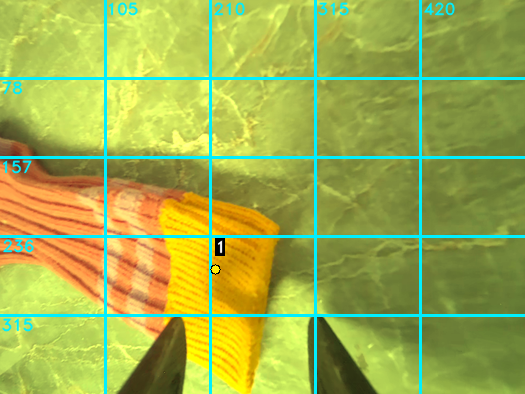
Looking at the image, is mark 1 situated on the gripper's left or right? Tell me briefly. Left!
